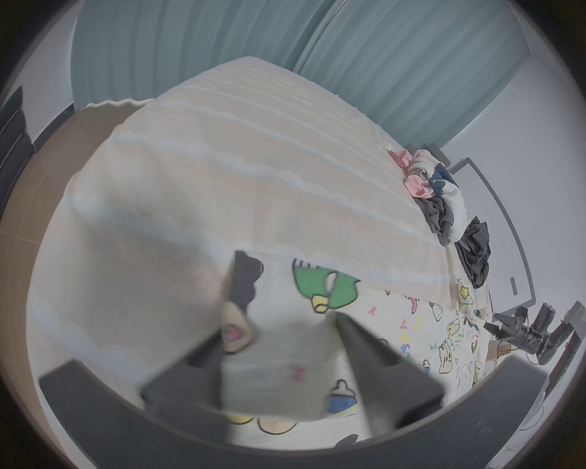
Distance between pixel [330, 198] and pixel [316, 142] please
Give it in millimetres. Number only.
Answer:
114
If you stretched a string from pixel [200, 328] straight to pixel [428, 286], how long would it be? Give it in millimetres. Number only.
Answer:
265
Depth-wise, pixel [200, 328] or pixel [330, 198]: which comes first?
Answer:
pixel [200, 328]
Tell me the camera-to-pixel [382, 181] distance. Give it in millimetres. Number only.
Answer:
260
